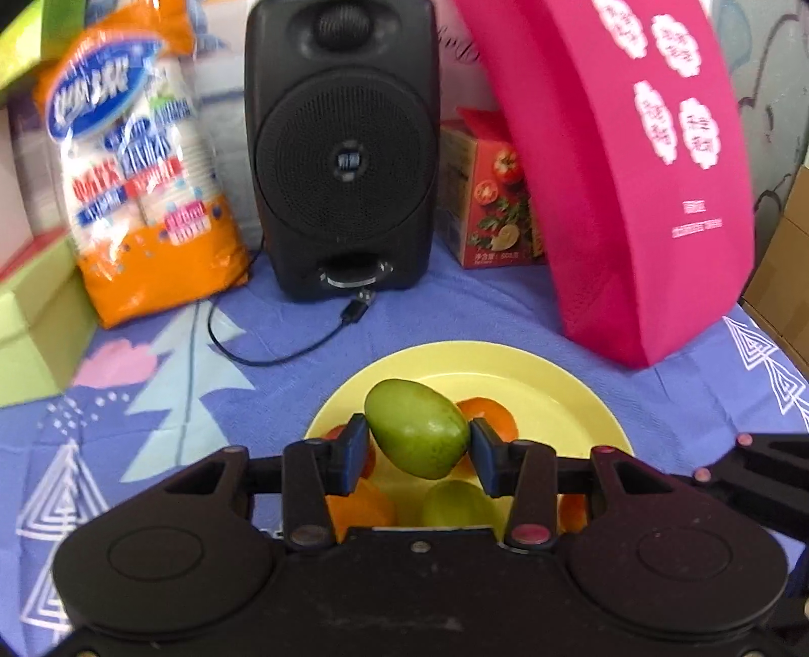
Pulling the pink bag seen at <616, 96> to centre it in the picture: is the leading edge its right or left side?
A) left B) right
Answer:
A
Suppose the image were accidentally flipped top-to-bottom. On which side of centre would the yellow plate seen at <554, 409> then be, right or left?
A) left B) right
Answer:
B
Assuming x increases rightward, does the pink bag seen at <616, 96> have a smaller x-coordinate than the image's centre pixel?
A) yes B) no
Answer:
B
